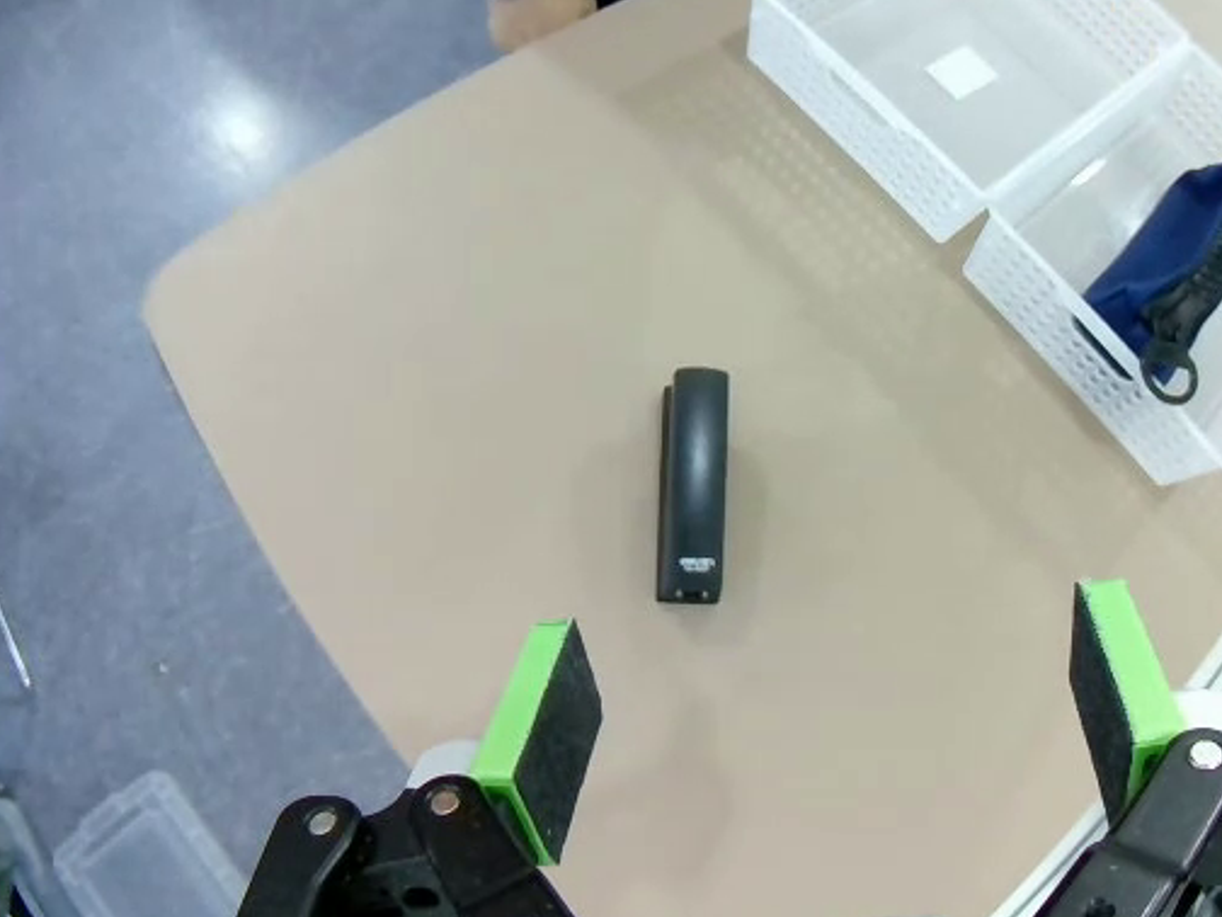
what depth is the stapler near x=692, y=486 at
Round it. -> Roughly 42 cm from the viewpoint.
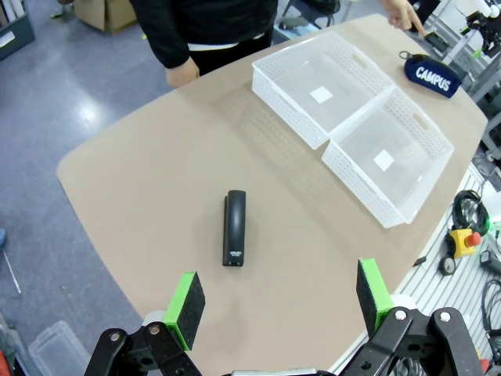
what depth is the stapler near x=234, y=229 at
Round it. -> Roughly 42 cm from the viewpoint.
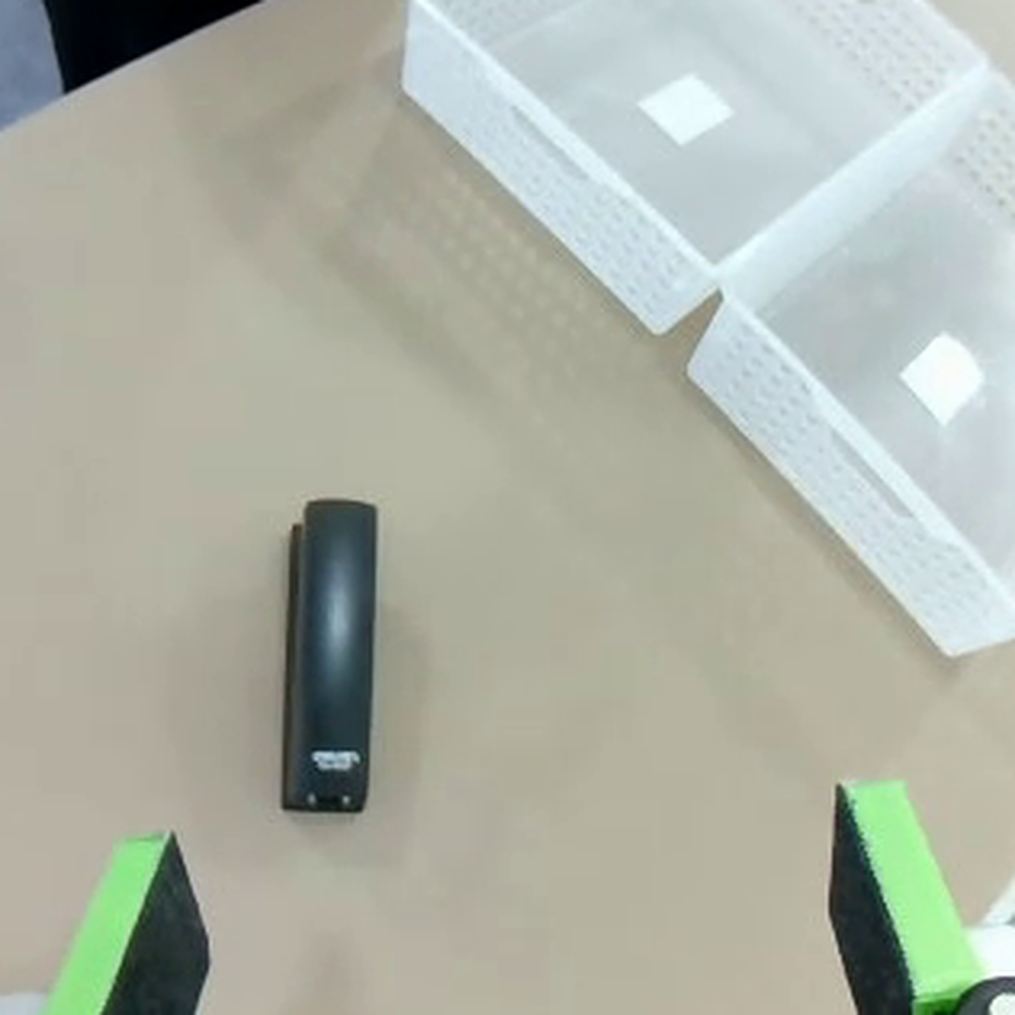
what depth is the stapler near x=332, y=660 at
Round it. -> Roughly 42 cm from the viewpoint.
